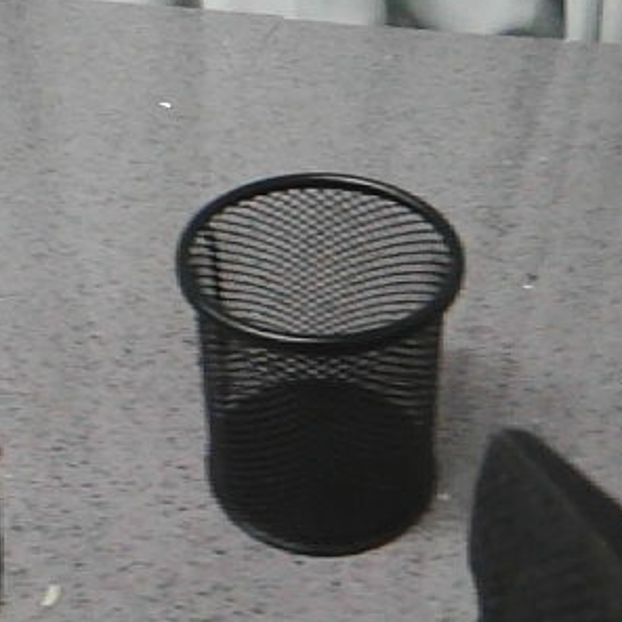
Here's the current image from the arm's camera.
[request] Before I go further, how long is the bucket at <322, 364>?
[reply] 12.6 centimeters.
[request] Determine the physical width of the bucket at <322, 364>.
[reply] 7.6 centimeters.
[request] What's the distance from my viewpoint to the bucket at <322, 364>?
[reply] 29.7 centimeters.
